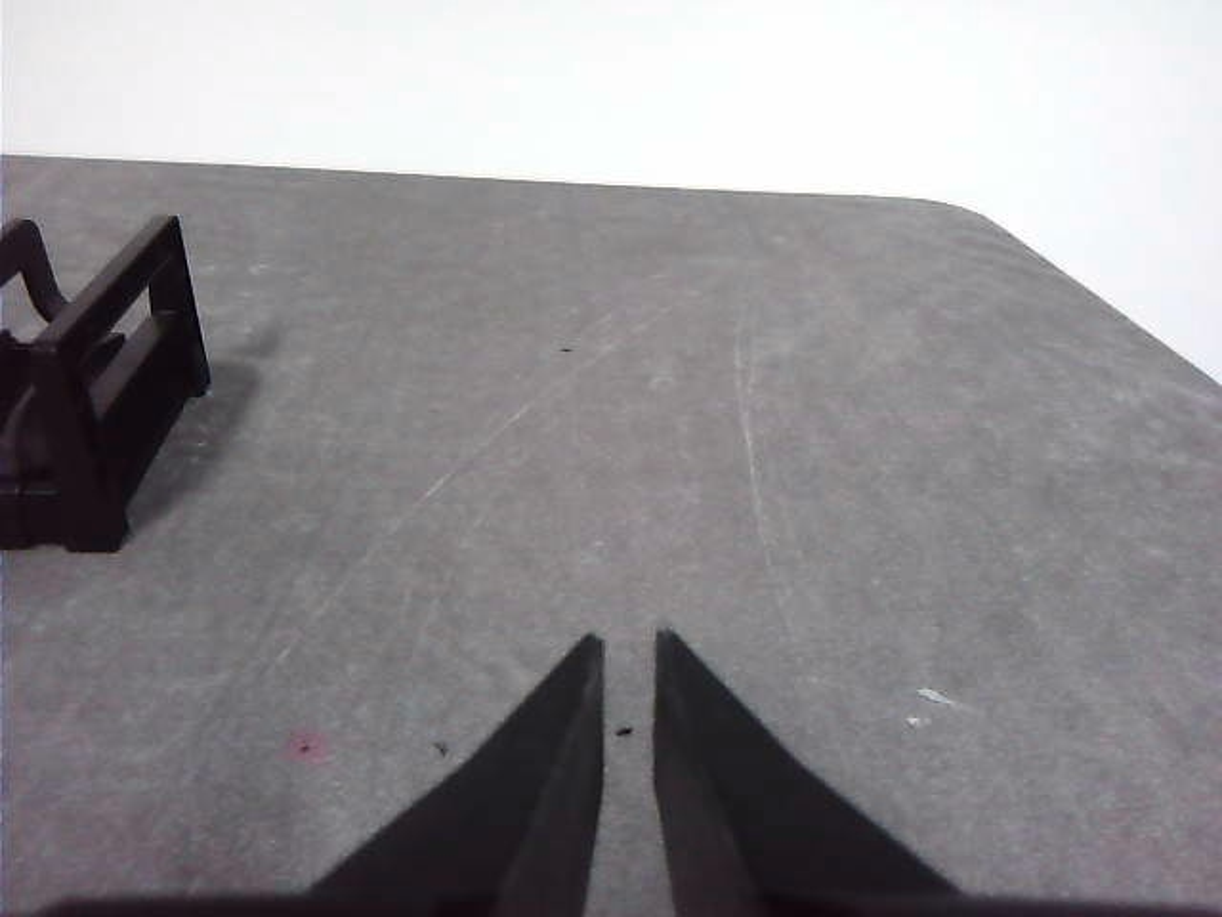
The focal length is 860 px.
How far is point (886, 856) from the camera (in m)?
0.07
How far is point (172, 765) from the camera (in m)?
0.23
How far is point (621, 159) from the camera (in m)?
0.69
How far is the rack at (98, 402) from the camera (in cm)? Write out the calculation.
Real span ≈ 9.8 cm
Edge pixels: (105, 266), (105, 551)
Span in pixels = 551 - 266 = 285 px
Depth = focal length · real span / span in pixels = 860 · 9.8 / 285 = 29.6 cm
